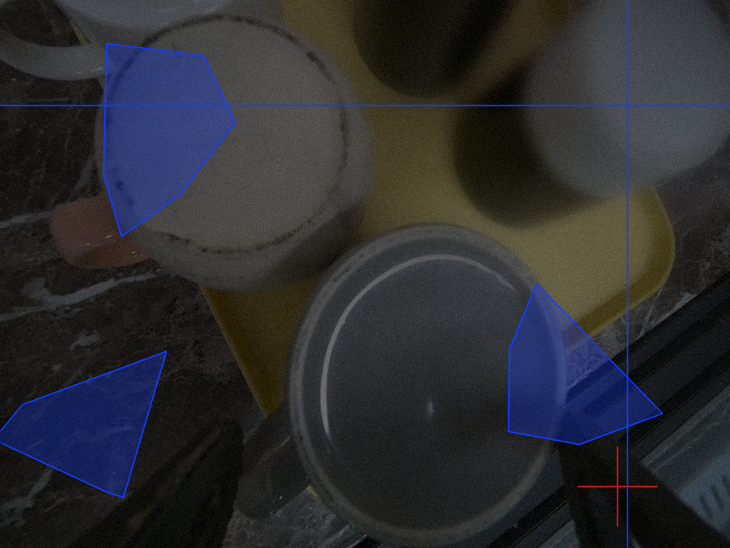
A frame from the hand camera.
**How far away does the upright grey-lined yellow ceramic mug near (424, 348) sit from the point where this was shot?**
8.9cm

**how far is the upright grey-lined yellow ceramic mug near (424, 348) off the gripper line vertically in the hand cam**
up: 2.4cm

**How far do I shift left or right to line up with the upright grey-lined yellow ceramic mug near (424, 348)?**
right: 0.7cm

